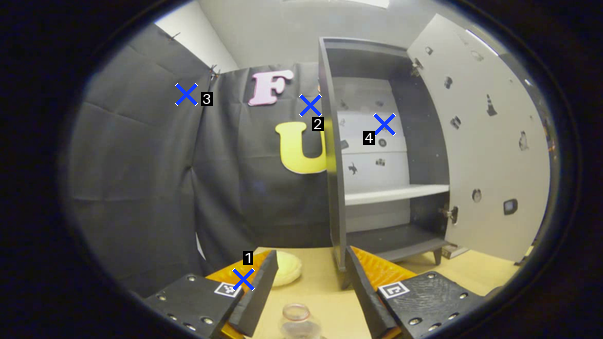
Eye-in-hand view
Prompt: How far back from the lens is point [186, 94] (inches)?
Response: 30.3

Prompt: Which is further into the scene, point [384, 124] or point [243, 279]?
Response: point [384, 124]

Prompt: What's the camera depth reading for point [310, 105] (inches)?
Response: 35.9

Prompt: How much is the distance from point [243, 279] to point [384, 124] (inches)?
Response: 31.7

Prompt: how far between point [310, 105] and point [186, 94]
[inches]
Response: 33.2

